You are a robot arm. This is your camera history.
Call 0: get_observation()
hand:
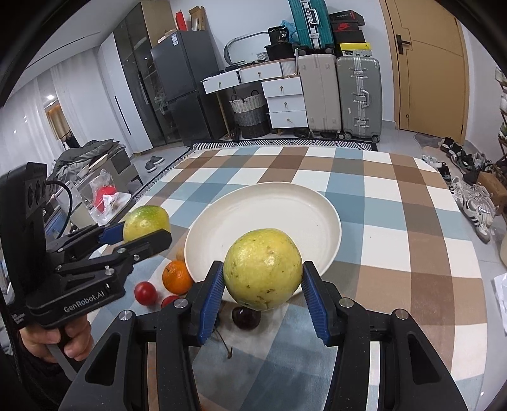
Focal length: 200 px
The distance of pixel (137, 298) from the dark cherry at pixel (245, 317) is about 17cm.
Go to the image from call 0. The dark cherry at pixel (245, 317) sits 19cm from the camera.
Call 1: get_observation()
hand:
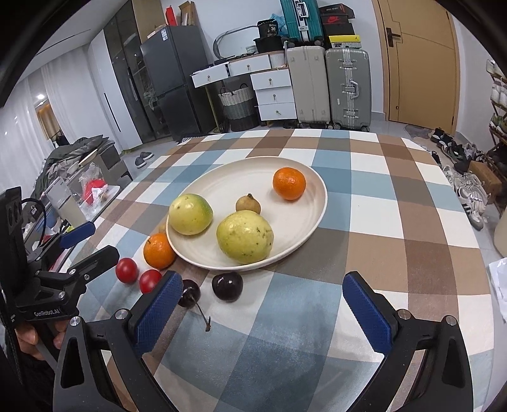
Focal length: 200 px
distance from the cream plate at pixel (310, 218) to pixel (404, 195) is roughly 17cm
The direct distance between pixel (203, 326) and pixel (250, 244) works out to 10cm.
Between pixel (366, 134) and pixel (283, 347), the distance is 50cm.
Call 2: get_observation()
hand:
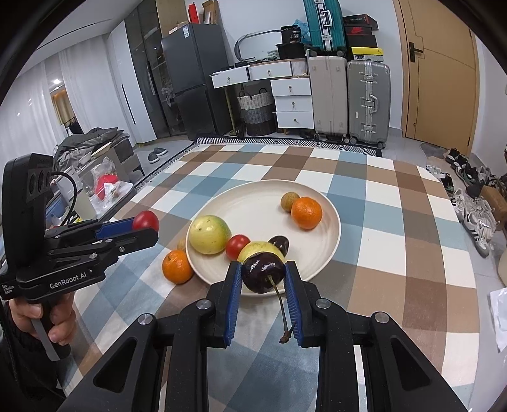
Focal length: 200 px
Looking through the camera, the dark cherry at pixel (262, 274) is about 12cm away.
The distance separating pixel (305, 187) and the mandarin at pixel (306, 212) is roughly 8cm.
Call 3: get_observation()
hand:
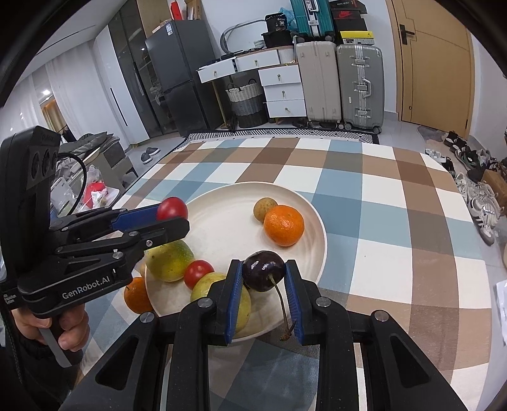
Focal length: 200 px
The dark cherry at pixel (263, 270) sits 12cm from the camera.
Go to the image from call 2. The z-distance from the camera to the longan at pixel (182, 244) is 28cm.
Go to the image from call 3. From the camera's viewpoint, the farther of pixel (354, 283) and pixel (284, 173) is pixel (284, 173).
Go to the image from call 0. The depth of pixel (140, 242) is 15cm.
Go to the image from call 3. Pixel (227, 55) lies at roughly 158cm from the camera.
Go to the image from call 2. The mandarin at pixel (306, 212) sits 27cm from the camera.
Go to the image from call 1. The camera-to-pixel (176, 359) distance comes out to 15cm.
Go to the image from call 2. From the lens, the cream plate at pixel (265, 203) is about 36cm away.
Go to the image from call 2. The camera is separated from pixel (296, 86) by 170cm.
